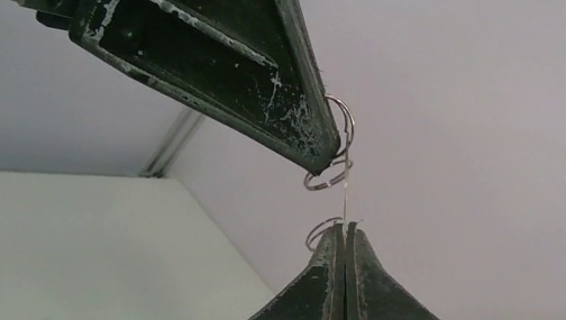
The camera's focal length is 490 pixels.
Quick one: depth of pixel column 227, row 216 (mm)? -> around 948mm
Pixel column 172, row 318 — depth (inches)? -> around 26.8in
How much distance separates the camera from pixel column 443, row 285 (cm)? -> around 73.0cm
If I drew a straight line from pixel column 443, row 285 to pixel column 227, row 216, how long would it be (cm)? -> around 42.7cm
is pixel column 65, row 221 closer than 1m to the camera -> yep
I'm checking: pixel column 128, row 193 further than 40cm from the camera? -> yep
